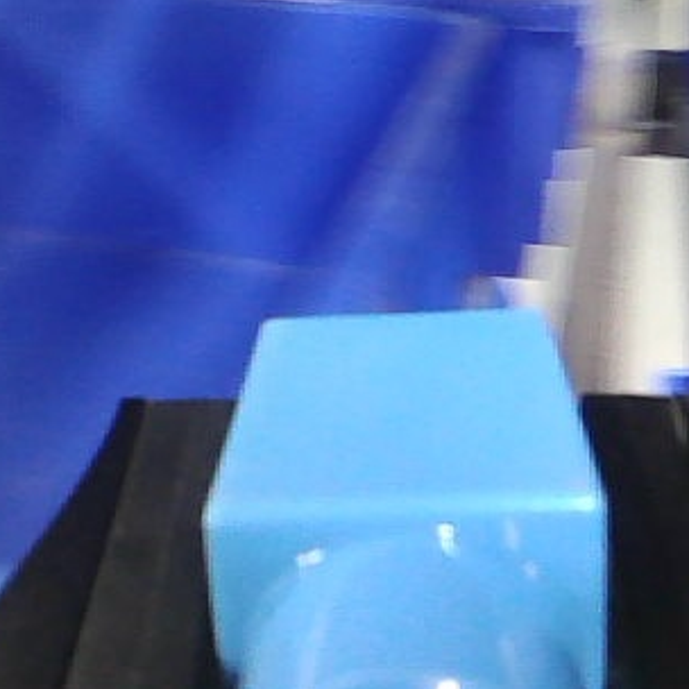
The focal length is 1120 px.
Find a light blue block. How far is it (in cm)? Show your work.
Position in the image: (409, 513)
Edge pixels: (207, 533), (606, 533)
Size in the image = 606 - 207 = 399 px
Physical size: about 3.0 cm
Distance from the camera = focal length * physical size / size in the image = 1120 * 3.0 / 399 = 8.4 cm
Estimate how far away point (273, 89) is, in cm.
59.0
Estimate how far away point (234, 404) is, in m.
0.11
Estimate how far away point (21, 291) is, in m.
0.57
